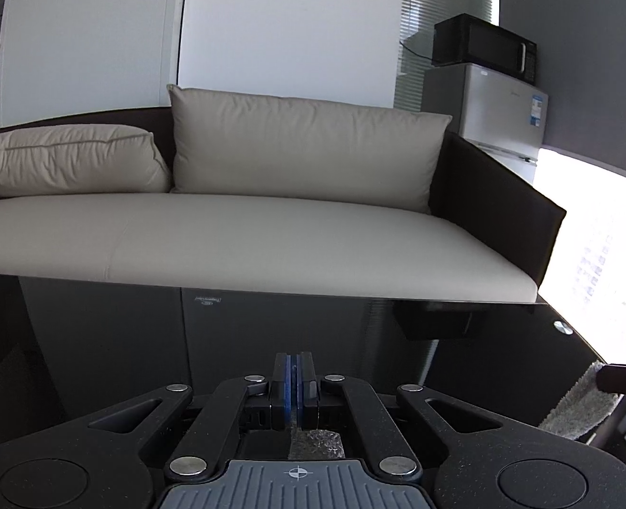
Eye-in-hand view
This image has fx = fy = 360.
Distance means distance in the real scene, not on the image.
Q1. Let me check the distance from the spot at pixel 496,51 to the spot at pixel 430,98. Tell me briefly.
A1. Looks like 0.43 metres.

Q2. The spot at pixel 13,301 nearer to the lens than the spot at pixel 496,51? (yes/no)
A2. yes

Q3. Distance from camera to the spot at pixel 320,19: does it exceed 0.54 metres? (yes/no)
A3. yes

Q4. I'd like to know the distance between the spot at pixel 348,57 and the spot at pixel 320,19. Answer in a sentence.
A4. It comes to 0.20 metres.

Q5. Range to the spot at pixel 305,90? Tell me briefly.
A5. 1.36 metres from the camera.

